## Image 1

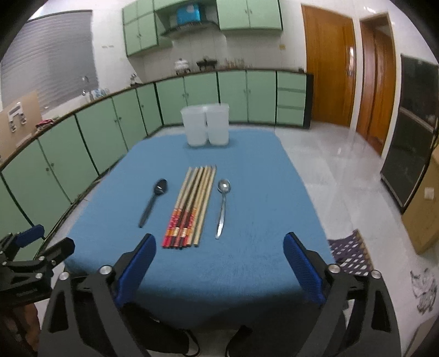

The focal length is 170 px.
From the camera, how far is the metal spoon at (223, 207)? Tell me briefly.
Maybe 32.8 cm.
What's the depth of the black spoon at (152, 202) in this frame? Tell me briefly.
Roughly 35.7 cm from the viewpoint.
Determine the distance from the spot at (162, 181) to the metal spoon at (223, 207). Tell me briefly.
~17.2 cm
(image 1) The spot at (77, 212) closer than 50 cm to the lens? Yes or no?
no
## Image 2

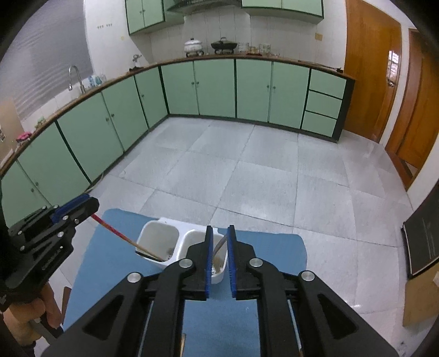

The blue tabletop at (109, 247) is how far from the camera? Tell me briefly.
It's roughly 36.5 cm from the lens.
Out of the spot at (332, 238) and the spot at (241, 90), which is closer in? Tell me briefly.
The spot at (332, 238) sits closer.
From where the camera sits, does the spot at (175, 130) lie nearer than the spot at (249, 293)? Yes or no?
no
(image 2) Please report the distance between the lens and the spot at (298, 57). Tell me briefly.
That's 138.5 cm.
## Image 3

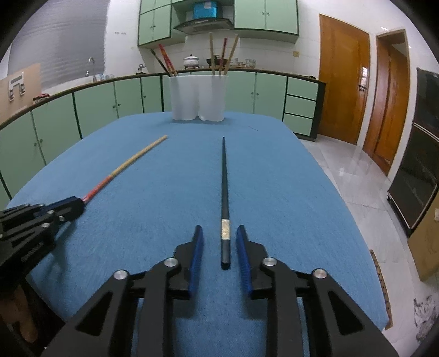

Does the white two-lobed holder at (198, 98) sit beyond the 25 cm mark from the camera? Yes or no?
yes
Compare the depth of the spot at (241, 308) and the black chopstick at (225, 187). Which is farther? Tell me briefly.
the black chopstick at (225, 187)
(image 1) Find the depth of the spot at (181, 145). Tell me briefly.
Its depth is about 57.9 cm.
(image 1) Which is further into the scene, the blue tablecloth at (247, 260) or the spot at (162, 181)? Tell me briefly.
the spot at (162, 181)
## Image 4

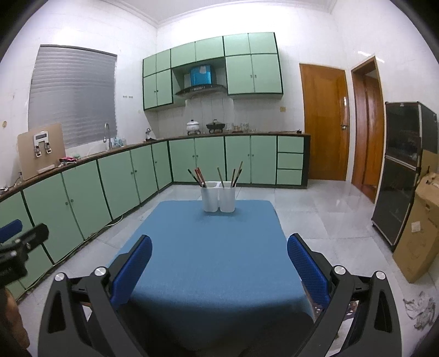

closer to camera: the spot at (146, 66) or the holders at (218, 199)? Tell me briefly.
The holders at (218, 199).
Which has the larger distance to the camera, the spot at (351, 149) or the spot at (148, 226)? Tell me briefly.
The spot at (351, 149) is further away.
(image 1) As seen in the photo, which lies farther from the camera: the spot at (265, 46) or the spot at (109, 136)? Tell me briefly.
The farther one is the spot at (265, 46).
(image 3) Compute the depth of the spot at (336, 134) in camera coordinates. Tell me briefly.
It's roughly 209.8 cm from the lens.
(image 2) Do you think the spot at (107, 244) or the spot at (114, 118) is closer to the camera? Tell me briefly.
The spot at (107, 244) is closer.
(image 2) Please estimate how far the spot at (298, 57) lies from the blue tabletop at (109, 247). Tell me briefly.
Approximately 232.9 cm.
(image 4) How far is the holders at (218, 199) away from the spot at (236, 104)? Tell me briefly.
Somewhere around 234.9 cm.
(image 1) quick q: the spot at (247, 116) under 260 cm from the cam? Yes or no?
yes
